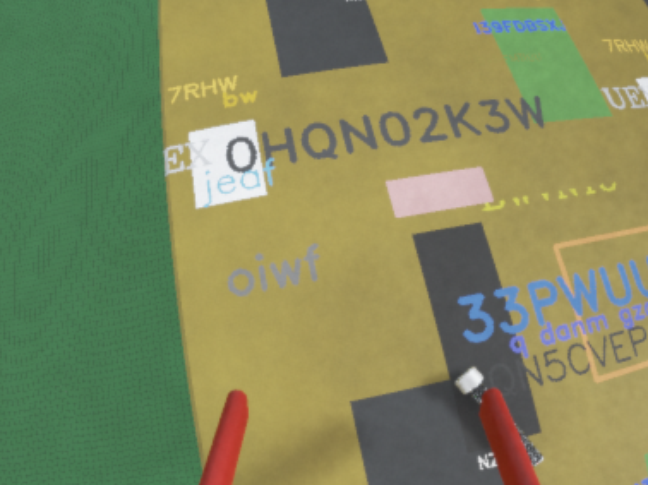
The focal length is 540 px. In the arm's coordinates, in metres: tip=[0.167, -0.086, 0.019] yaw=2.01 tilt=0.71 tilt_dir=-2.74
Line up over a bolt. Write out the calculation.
Bolt: pixel (475, 389)
Where the gripper would land if it went straight down: (360, 413)
Gap right in the picture ~ 0.041 m
Gap up in the picture ~ 0.007 m
Picture right, in the arm's axes = (cos(yaw), sin(yaw)) = (cos(2.01), sin(2.01)) = (-0.425, 0.905)
Picture up, in the arm's axes = (-sin(yaw), cos(yaw)) = (-0.905, -0.425)
Move = gap right * picture right + gap up * picture up = 0.041 * (-0.425, 0.905) + 0.007 * (-0.905, -0.425) = (-0.024, 0.034) m
New position = tip + move = (0.167, -0.086) + (-0.024, 0.034) = (0.143, -0.052) m
Length of the move = sqrt((-0.024)**2 + 0.034**2) = 0.042 m
Lined up to begin with (within 0.02 m)? 0.042 >= 0.02, so no
